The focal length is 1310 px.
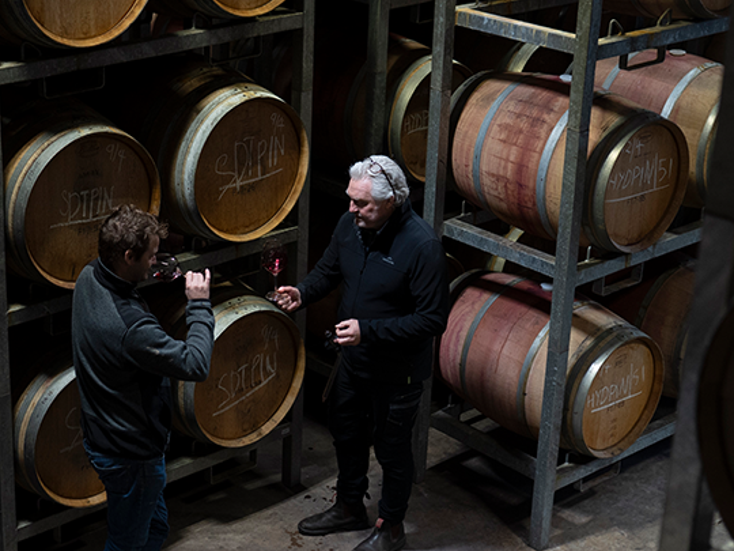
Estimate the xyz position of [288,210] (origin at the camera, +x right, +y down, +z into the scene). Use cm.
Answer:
(-39, -32, 652)

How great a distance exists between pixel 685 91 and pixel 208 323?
2.88 m

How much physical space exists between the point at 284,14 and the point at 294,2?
172mm

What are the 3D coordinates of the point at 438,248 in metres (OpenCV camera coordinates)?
(0.33, -0.13, 6.28)

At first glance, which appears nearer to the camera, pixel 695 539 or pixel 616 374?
pixel 695 539

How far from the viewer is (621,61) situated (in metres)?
6.73

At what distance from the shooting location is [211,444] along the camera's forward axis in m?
6.77

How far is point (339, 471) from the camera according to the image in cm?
698

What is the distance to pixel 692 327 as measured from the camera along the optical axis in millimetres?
2215

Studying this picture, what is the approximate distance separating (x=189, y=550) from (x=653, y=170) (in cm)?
297

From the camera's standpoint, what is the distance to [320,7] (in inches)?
318

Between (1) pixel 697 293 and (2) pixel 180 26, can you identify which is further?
(2) pixel 180 26

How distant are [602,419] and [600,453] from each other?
0.20 m

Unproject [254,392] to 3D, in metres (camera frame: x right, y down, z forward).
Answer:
(-0.57, 0.59, 6.66)

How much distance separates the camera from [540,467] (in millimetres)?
6792

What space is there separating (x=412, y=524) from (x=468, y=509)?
0.35 m

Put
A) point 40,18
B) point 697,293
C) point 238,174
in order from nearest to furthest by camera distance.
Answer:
point 697,293 → point 40,18 → point 238,174

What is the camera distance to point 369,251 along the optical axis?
6388 millimetres

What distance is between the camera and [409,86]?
7.32 m

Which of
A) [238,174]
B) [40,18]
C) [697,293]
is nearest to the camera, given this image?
[697,293]

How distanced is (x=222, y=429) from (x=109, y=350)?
55.0 inches

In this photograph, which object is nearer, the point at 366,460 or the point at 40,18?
the point at 40,18

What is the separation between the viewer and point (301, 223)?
685 cm
